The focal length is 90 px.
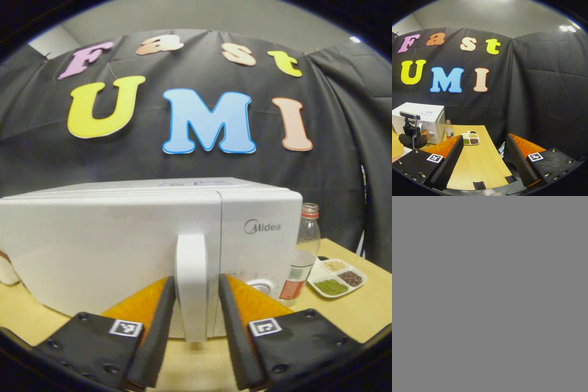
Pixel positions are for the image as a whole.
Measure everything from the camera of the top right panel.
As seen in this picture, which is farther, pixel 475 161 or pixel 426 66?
pixel 426 66

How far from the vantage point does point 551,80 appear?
20.66 inches

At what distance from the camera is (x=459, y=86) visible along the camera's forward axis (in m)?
0.876

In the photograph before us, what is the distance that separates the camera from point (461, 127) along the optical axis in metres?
0.763

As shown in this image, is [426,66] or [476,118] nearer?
[426,66]

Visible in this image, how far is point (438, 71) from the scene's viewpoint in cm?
76.0

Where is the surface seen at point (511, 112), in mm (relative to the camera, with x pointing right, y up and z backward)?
(223, -168, -863)

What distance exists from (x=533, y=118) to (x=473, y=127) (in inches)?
22.03

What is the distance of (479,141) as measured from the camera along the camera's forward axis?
603 mm

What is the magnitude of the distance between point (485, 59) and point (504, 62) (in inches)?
9.89

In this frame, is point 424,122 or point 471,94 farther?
point 471,94

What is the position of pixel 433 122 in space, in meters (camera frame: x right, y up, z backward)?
(-0.325, -0.159, -0.406)

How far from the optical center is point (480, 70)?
0.932m

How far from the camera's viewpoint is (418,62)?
62.6cm

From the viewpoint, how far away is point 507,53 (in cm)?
102.1

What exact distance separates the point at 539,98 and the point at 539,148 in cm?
62.8

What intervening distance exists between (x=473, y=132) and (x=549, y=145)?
2.165ft
